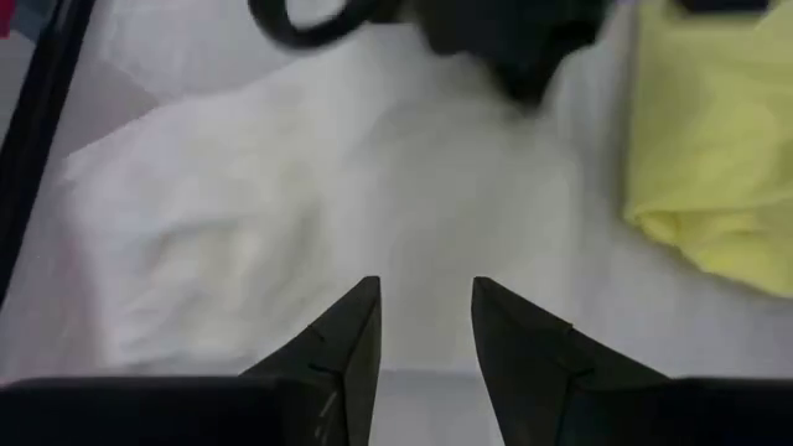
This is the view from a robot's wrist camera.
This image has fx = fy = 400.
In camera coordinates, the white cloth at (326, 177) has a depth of 27.7 centimeters.
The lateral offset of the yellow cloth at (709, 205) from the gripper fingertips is 15.3 centimeters right.
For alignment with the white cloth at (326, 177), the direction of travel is left.
